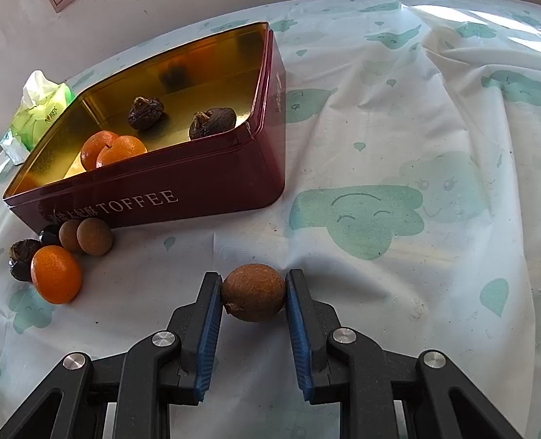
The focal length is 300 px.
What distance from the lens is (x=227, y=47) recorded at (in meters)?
0.25

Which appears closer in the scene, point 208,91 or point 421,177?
point 421,177

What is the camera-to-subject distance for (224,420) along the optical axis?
100 millimetres

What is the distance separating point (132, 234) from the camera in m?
0.18

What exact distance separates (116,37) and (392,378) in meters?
0.97

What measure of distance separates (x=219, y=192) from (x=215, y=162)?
0.02 meters

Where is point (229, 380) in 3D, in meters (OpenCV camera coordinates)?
(-0.016, 0.067, 0.111)

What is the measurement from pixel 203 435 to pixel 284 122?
0.627ft

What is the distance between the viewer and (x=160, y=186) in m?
0.15

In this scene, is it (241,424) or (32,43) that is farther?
(32,43)

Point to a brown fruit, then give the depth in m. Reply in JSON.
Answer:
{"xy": [254, 291], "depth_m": 0.108}

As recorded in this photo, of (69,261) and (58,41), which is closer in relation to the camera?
(69,261)

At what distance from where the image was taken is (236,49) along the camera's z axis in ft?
0.83

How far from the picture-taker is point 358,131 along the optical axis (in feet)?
0.58

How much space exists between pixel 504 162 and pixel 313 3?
425 mm

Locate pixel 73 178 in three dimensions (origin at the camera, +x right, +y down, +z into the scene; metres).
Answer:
(-0.118, -0.024, 0.152)

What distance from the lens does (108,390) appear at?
0.06m

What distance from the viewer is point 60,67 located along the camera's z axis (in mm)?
806
